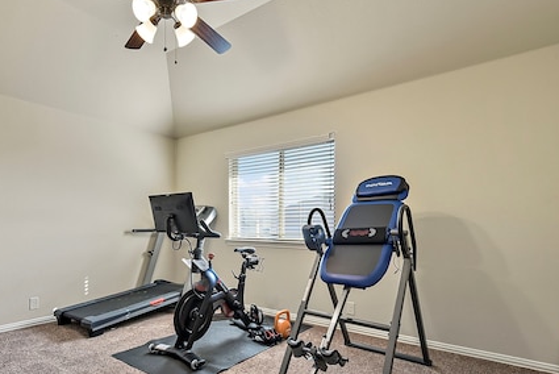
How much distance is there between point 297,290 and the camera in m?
4.03

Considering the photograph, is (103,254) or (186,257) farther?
(186,257)

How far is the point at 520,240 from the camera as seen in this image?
9.99 ft

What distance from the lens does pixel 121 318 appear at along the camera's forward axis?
3.40m

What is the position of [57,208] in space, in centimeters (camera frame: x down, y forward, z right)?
(27, 377, -276)

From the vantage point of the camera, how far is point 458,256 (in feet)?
10.6

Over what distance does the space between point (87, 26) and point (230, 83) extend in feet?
5.39

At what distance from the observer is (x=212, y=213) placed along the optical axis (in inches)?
184

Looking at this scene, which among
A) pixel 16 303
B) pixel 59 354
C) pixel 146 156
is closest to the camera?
pixel 59 354

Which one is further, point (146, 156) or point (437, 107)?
point (146, 156)

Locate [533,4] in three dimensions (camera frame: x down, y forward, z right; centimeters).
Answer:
(-130, 284, 180)

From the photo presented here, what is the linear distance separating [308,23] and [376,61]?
2.49ft

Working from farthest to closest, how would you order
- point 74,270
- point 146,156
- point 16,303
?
point 146,156 > point 74,270 > point 16,303

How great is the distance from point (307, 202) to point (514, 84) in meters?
2.15

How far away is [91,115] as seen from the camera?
13.7ft

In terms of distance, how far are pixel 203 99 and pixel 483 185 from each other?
331 centimetres

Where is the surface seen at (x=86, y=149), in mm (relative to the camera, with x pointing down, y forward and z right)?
(-491, 4129, -2568)

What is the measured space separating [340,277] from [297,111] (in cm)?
245

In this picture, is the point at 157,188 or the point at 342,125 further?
the point at 157,188

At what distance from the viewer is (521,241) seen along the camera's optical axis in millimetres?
3041

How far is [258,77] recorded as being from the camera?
4.00 metres

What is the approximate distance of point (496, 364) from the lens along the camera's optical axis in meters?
2.97

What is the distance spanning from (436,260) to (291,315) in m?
1.74
